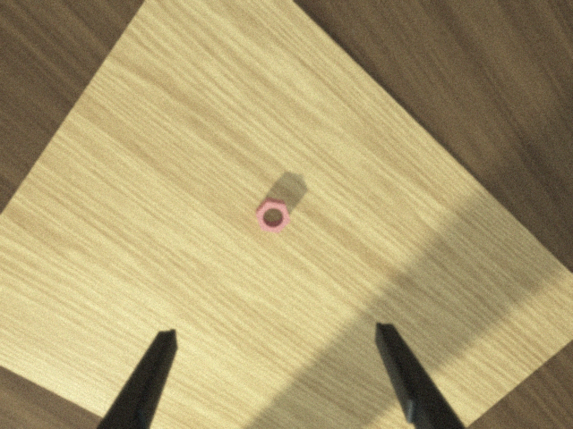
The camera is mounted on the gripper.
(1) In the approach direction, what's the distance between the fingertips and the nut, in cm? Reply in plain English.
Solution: Estimated 10 cm.
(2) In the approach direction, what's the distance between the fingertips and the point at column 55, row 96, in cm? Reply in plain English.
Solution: Estimated 11 cm.
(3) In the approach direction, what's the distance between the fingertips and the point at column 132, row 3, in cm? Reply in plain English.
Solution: Estimated 11 cm.
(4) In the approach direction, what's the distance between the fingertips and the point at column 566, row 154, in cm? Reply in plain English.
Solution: Estimated 12 cm.
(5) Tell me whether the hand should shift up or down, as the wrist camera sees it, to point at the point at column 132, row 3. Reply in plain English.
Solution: The answer is up.
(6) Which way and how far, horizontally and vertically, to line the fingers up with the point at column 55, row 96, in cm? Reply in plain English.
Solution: Correction is 10 cm left and 6 cm up.
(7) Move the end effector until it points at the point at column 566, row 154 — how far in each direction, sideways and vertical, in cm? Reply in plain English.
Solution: Roughly 16 cm right and 3 cm up.
